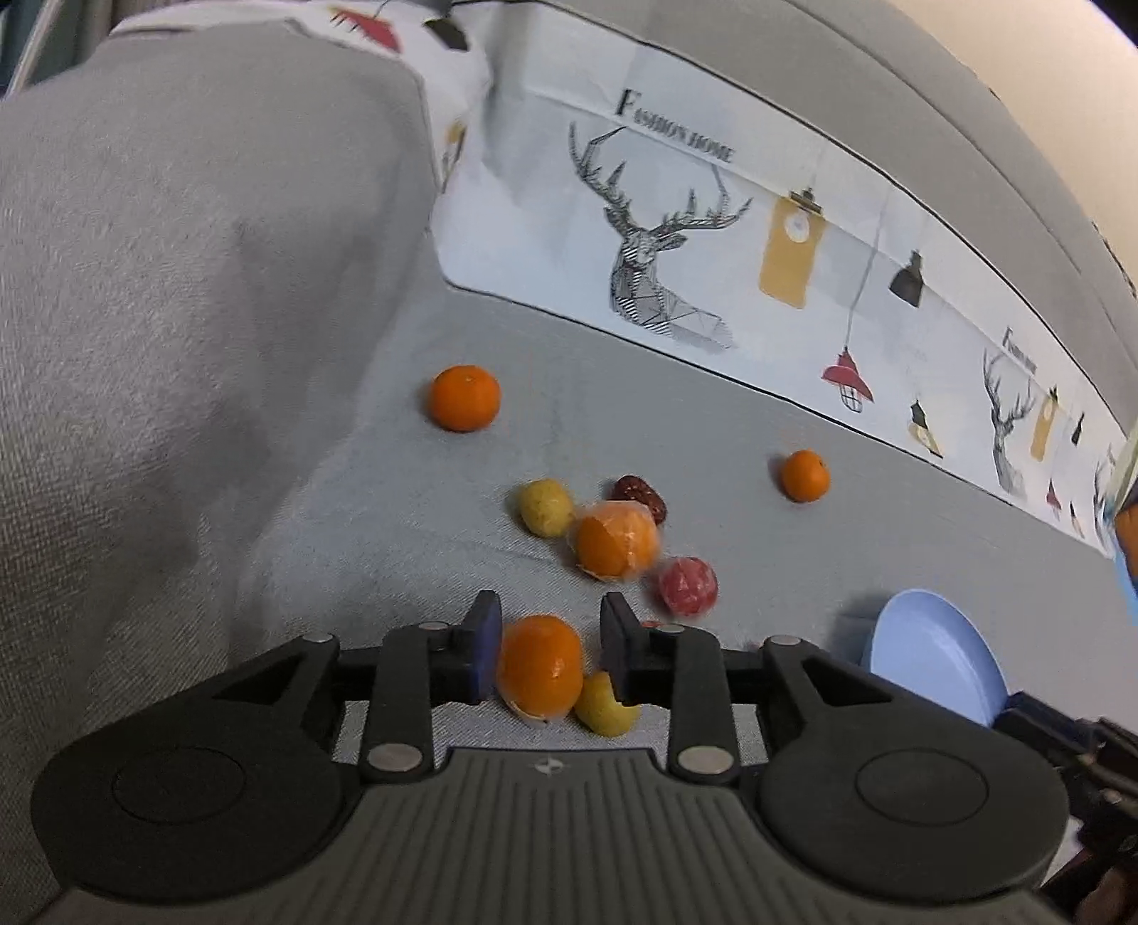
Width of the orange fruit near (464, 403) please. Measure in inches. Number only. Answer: 1.5
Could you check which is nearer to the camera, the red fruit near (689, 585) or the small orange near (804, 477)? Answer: red fruit
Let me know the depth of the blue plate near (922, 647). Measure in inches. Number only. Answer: 11.9
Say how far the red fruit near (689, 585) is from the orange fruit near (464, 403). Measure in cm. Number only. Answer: 14.7
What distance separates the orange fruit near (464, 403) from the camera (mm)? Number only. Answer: 271
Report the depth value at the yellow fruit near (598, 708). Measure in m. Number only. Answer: 0.196
